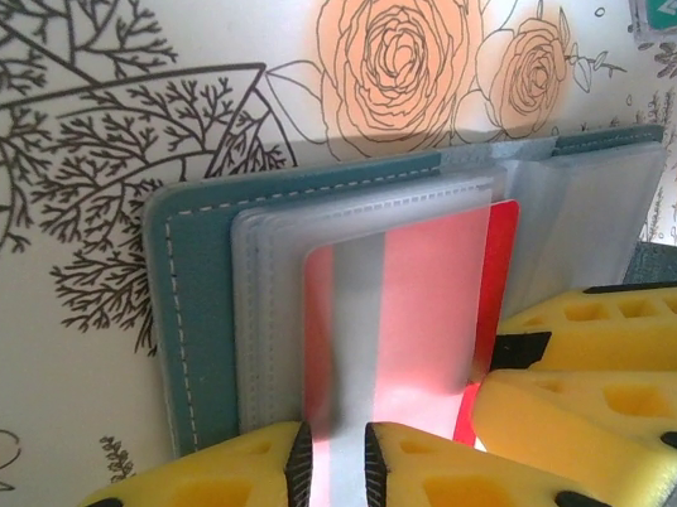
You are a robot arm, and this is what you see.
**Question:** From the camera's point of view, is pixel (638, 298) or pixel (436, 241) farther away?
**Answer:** That would be pixel (638, 298).

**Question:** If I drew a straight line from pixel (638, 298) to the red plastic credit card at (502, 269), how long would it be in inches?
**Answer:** roughly 1.8 in

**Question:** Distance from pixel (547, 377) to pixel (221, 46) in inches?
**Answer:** approx 3.5 in

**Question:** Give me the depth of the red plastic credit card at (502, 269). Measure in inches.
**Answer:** The red plastic credit card at (502, 269) sits about 4.3 in away.

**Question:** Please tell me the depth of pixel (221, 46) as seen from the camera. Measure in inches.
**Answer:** 2.7 in from the camera.

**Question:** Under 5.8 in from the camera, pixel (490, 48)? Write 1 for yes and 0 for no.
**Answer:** 1

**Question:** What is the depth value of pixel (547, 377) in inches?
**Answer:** Estimated at 4.1 in.

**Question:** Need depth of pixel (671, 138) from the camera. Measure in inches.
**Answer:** Looks like 6.9 in.

